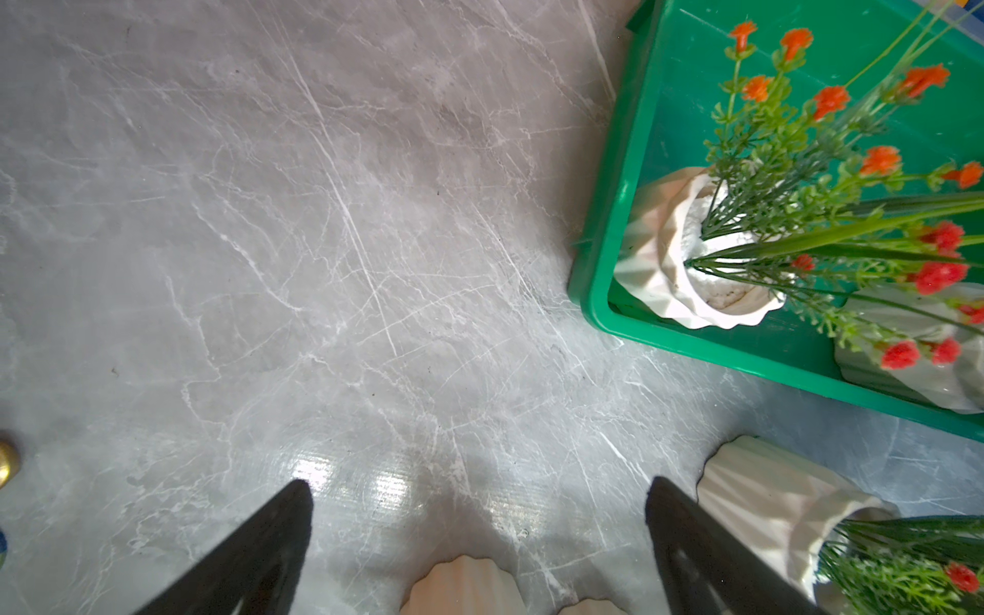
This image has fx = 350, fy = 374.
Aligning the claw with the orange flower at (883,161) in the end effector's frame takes 0.127 metres to the right and 0.076 metres up.
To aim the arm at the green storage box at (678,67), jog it 0.148 metres to the right and 0.118 metres up.
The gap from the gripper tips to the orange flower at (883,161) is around 0.158 metres.
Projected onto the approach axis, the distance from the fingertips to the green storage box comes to 0.244 metres.
